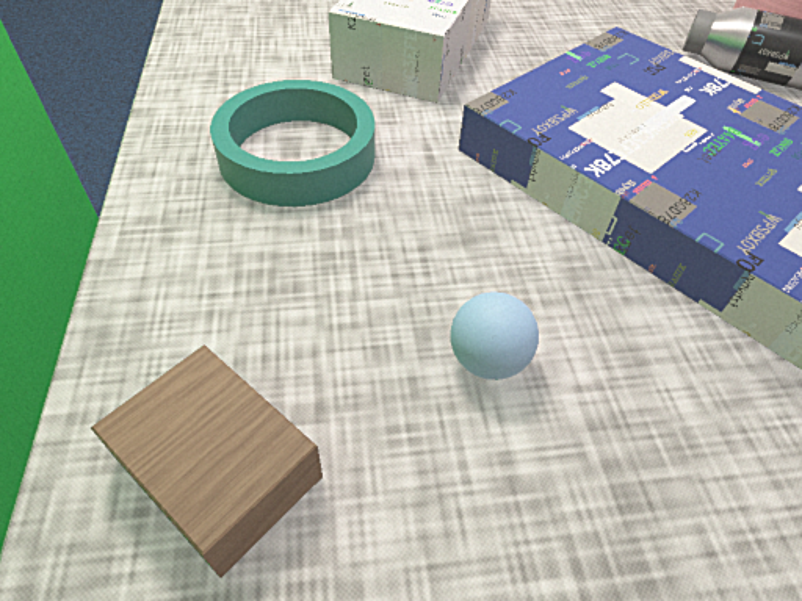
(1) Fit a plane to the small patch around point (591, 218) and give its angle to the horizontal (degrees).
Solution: 90
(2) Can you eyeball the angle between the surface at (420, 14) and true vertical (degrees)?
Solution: 90
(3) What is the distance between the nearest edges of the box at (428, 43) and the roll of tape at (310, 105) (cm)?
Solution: 4.4
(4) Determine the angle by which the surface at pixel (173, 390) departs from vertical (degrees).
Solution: 90
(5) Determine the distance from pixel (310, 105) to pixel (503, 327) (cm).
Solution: 22.2
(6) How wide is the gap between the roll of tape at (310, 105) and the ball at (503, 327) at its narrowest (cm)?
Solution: 11.6
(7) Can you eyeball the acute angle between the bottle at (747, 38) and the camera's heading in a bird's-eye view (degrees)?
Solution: 68
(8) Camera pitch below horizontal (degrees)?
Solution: 50
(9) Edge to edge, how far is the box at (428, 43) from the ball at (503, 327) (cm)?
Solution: 19.7
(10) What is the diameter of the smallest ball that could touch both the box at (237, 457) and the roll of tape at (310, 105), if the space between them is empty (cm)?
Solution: 11.8
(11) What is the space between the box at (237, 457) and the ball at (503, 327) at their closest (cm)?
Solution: 7.3
